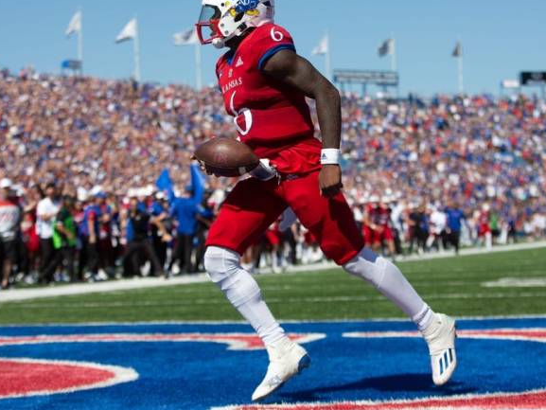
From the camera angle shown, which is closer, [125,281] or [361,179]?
[125,281]

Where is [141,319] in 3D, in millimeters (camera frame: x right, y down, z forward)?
(-1300, 1132, 10361)

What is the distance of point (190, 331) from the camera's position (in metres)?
8.79

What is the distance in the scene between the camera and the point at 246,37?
4912 mm

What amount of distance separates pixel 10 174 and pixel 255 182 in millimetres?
28783

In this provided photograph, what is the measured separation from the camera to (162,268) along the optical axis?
2104 centimetres

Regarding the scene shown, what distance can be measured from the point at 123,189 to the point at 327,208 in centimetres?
3265

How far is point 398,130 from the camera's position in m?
56.5

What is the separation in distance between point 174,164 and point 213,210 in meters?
18.4

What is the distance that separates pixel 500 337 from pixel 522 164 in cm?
4998

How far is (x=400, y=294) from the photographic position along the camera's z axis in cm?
505

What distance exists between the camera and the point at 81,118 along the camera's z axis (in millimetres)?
42124

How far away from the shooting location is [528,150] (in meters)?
57.1

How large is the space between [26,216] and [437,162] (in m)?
35.5

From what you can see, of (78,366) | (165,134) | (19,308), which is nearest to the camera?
(78,366)

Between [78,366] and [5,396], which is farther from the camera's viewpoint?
[78,366]

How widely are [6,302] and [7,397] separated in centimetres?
887

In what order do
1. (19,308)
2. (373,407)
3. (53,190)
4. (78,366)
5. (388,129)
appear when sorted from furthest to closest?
(388,129) > (53,190) > (19,308) > (78,366) > (373,407)

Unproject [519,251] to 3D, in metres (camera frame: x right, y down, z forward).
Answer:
(7.27, 1.37, 31.09)

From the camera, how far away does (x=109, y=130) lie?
42325mm

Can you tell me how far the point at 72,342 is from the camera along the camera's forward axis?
8085 mm

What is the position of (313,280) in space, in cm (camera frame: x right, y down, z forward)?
(67, 124, 1725)

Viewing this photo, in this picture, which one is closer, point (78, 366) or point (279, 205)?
point (279, 205)
